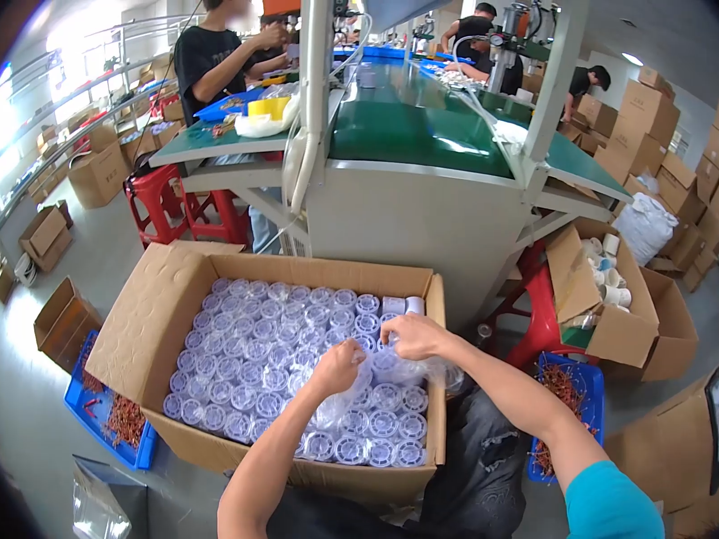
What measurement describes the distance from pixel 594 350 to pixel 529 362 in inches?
9.91

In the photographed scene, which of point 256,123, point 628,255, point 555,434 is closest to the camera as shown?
point 555,434

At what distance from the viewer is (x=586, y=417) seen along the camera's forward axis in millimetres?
456

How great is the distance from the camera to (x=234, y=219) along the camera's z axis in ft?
3.84

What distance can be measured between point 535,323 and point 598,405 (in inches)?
12.79

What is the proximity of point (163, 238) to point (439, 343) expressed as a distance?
1.33 m

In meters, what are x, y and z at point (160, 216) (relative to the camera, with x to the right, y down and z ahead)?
(-0.972, -0.260, 1.071)

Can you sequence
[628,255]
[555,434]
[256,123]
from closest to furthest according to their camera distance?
[555,434] < [256,123] < [628,255]

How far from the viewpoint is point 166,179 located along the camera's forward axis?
3.562ft

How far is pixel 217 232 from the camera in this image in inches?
46.97

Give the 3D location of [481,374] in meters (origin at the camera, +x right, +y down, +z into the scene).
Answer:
(0.186, 0.163, 0.377)

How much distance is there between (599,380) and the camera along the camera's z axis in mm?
504

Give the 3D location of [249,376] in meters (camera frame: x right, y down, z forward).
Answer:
(-0.230, 0.218, 0.508)

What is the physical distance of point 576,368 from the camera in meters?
0.54

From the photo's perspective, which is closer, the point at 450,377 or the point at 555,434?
the point at 555,434

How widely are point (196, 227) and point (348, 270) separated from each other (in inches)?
39.68

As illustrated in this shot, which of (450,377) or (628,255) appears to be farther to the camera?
(628,255)

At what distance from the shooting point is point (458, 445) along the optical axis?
38.4 cm

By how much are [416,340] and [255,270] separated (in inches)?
17.16

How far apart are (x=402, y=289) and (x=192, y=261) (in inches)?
21.00

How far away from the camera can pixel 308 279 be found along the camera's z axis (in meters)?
0.67

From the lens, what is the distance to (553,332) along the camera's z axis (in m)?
0.56

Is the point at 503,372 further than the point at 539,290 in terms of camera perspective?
No
